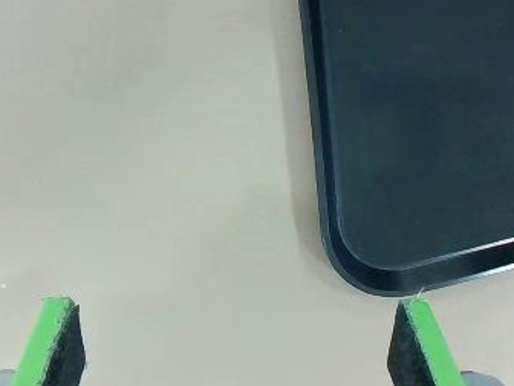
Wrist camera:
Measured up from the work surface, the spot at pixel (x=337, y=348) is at 0.0 centimetres.
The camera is 30.6 centimetres above the work surface.
